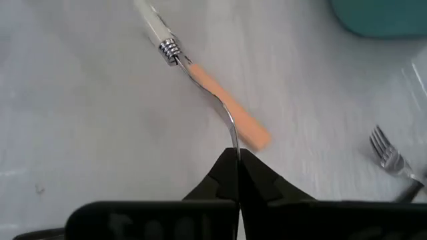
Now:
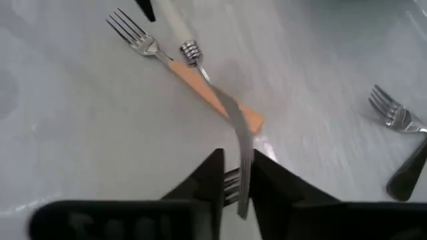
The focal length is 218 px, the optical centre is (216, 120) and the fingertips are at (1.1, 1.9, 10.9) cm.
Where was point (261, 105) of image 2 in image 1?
[270, 122]
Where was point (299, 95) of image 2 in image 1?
[305, 122]
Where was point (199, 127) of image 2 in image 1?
[206, 132]
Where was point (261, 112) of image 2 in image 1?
[268, 129]
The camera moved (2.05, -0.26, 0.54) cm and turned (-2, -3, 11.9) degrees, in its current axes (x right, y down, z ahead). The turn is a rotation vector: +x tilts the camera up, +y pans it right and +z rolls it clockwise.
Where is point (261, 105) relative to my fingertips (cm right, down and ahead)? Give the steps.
In image 1: (270, 122)
Lens distortion: small
With the camera's turn undone = (270, 122) rotated by (2, 3, -11.9) degrees = (281, 102)
Disparity in x = 281 − 261 = 20 px
Pixels from centre = 281 − 216 = 65 px
Depth = (focal length × move right − pixels from centre × move ahead) / disparity = (218 × 2.05 − 65 × 0.54) / 20 = (446.9 − 35.1) / 20 = 411.8 / 20 = 20.6 cm
Right of the camera = (x − centre x) × depth / focal length = (261 − 216) × 20.6 / 218 = 4.3 cm
Down from the camera = (y − centre y) × depth / focal length = (105 − 120) × 20.6 / 218 = -1.4 cm
Offset = (right, down, depth) − fingertips = (4.3, -1.4, 20.6) − (1.1, 1.9, 10.9) = (3.2, -3.3, 9.7) cm
Is that point where the fingertips would close? no
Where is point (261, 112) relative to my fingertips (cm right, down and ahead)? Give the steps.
In image 1: (268, 129)
Lens distortion: small
With the camera's turn undone = (268, 129) rotated by (2, 3, -11.9) degrees = (280, 109)
Disparity in x = 280 − 261 = 19 px
Pixels from centre = 280 − 216 = 64 px
Depth = (focal length × move right − pixels from centre × move ahead) / disparity = (218 × 2.05 − 64 × 0.54) / 19 = (446.9 − 34.56) / 19 = 412.34 / 19 = 21.7 cm
Right of the camera = (x − centre x) × depth / focal length = (261 − 216) × 21.7 / 218 = 4.5 cm
Down from the camera = (y − centre y) × depth / focal length = (112 − 120) × 21.7 / 218 = -0.8 cm
Offset = (right, down, depth) − fingertips = (4.5, -0.8, 21.7) − (1.1, 1.9, 10.9) = (3.4, -2.7, 10.8) cm
Is that point where the fingertips would close? no
